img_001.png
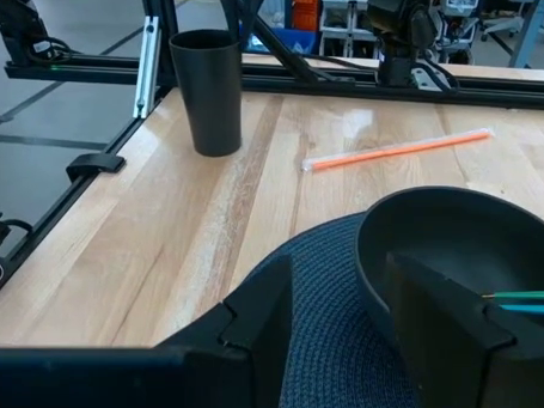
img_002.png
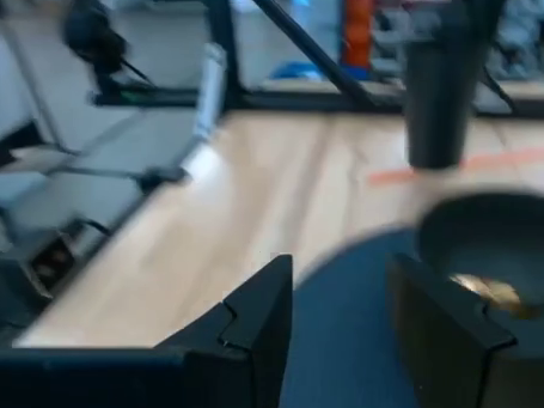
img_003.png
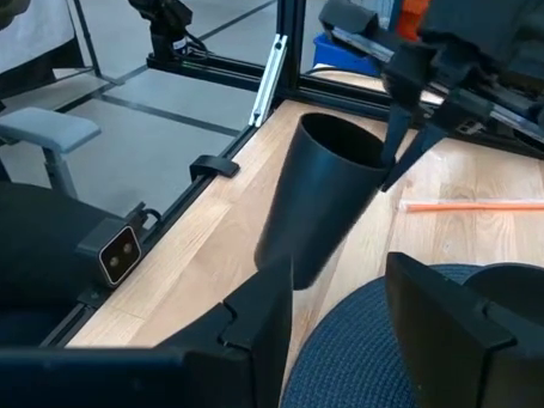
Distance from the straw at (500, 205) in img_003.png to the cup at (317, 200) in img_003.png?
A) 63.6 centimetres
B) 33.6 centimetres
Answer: B
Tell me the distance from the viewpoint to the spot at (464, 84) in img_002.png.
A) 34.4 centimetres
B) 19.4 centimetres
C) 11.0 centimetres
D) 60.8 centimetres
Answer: A
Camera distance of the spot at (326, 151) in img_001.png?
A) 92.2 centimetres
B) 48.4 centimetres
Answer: B
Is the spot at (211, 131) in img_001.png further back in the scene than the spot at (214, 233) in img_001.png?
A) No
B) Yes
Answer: B
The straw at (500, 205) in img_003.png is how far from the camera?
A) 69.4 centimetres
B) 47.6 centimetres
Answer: B
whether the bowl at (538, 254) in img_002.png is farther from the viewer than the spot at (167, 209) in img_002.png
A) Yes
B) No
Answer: B
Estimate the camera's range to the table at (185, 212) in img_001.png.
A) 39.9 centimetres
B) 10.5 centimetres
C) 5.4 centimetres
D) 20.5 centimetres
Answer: A
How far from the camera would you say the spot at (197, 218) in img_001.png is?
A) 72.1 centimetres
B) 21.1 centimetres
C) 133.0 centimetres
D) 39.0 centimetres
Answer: D
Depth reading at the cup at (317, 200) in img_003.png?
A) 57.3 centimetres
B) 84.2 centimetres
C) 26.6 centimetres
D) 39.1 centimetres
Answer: C
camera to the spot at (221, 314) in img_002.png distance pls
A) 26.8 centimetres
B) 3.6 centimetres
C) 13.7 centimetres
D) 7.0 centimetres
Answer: D
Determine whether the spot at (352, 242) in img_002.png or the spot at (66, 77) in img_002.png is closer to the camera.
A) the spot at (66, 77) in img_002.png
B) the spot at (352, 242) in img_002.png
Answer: B
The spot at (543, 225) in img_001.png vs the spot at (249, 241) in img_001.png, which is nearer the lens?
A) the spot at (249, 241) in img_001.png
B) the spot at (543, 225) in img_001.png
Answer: B
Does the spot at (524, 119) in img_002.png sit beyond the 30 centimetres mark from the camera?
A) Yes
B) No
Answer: A
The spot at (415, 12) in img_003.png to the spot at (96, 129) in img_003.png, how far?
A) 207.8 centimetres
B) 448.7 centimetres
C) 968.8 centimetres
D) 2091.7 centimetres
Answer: A
